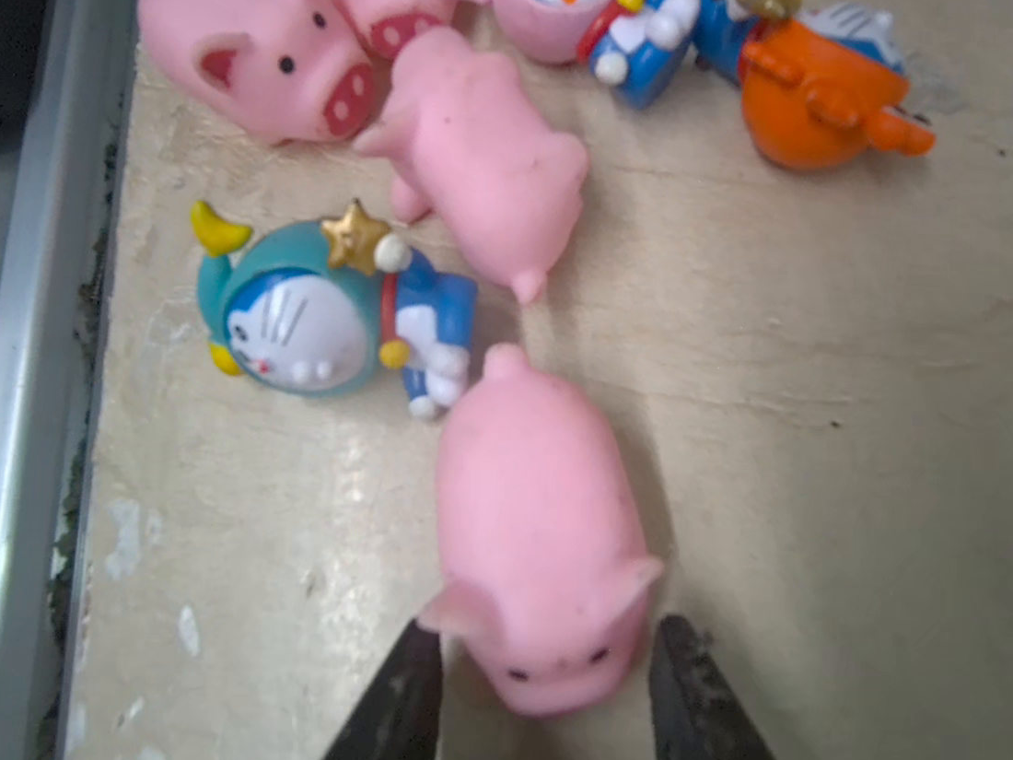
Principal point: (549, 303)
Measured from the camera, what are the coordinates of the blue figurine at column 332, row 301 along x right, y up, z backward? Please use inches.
[-1.4, 0.0, -4.0]
